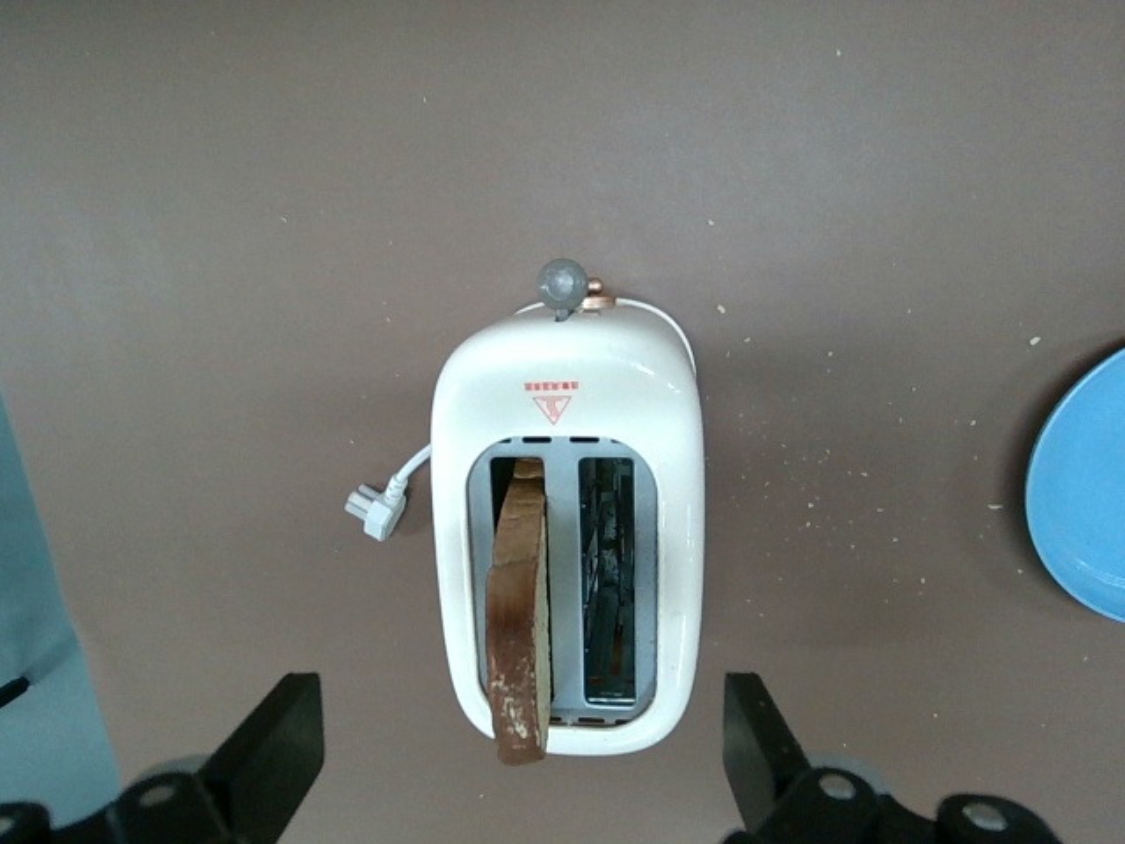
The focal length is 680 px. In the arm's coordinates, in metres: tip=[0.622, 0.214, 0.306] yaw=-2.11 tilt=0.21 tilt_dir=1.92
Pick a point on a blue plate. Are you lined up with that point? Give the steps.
Blue plate: pixel (1076, 475)
Spot straight below the gripper: (592, 476)
Gap right in the picture: about 0.296 m
Gap up in the picture: about -0.043 m
Picture right, in the arm's axes = (cos(yaw), sin(yaw)) = (cos(-2.11), sin(-2.11)) = (-0.513, -0.858)
Picture up, in the arm's axes = (-sin(yaw), cos(yaw)) = (0.858, -0.513)
Move = gap right * picture right + gap up * picture up = 0.296 * (-0.513, -0.858) + (-0.043) * (0.858, -0.513) = (-0.189, -0.232) m
Target = tip + move = (0.622, 0.214) + (-0.189, -0.232) = (0.433, -0.018) m
Length of the move = sqrt((-0.189)^2 + (-0.232)^2) = 0.299 m
Lined up (within 0.02 m)? 0.299 >= 0.02, so no
